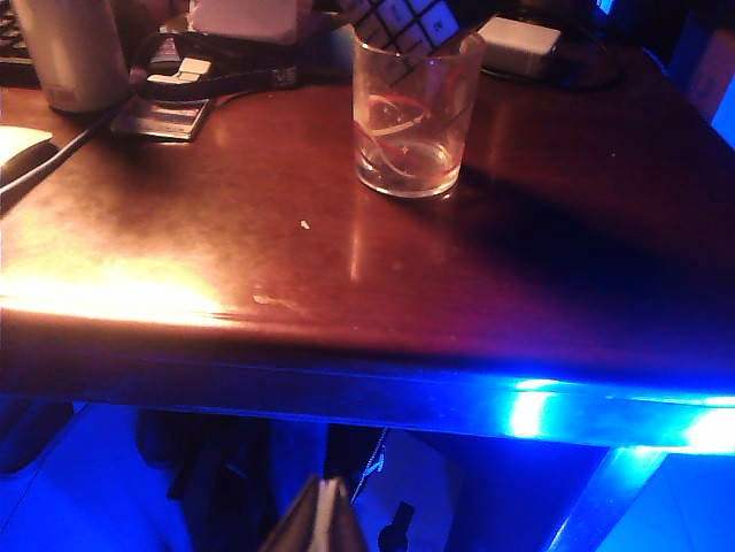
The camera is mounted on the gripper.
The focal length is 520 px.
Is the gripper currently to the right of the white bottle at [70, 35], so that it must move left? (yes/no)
Yes

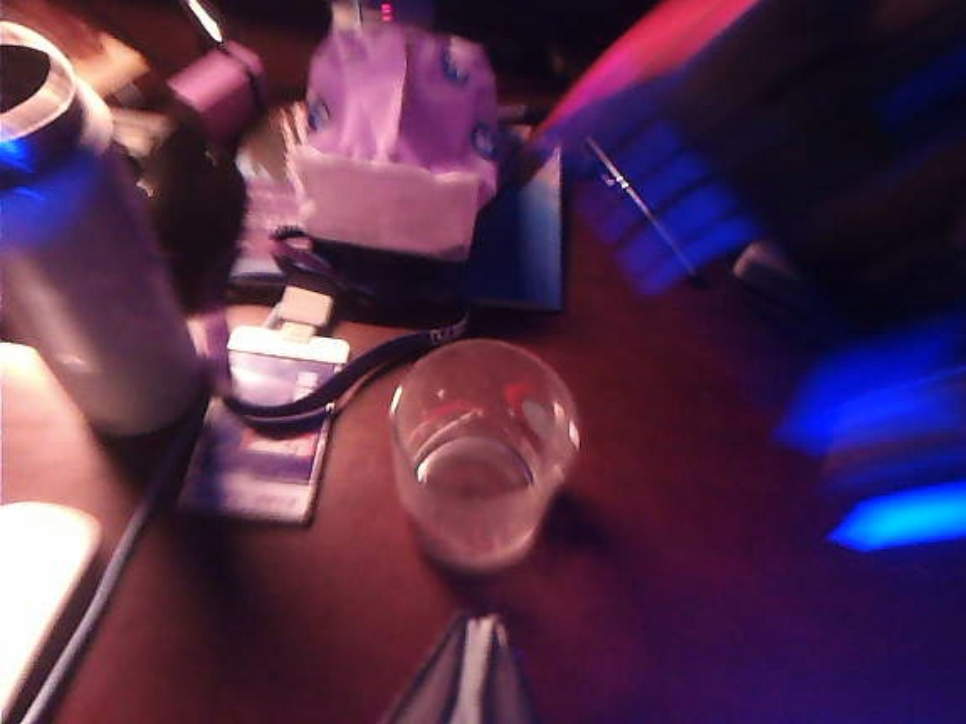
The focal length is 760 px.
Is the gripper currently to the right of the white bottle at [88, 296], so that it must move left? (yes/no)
Yes

